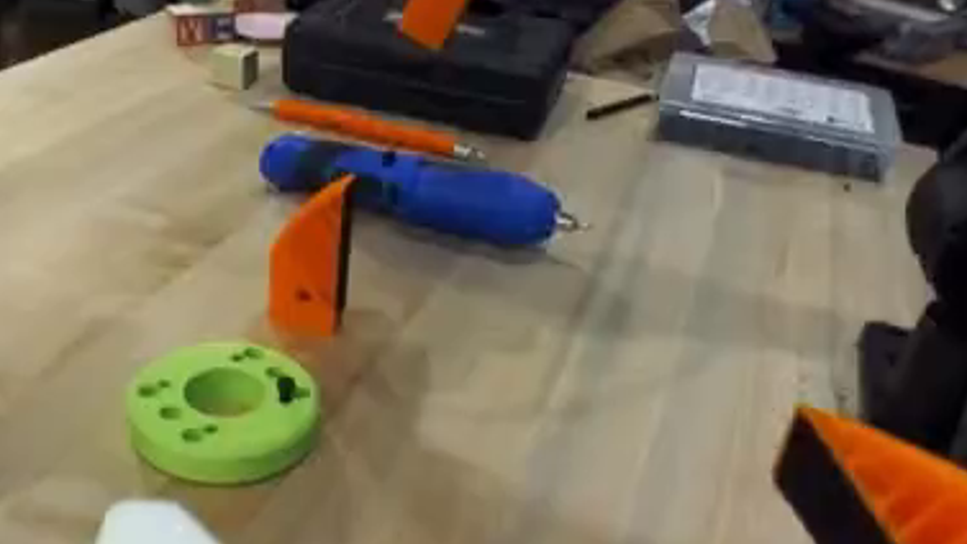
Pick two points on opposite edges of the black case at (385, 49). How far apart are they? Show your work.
Physical size ≈ 23.4 cm
Endpoints: (287, 30), (561, 85)
Size in the image = √((561 − 287)² + (85 − 30)²) = 279 px
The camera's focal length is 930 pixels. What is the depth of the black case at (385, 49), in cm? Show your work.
Distance = focal length × physical size ÷ size in the image = 930 × 23.4 ÷ 279 = 78.0 cm
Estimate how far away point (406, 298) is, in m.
0.554
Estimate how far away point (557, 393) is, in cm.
49.0
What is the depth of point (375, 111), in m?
0.803
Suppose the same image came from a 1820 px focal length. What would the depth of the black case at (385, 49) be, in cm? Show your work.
Distance = focal length × physical size ÷ size in the image = 1820 × 23.4 ÷ 279 = 152.6 cm
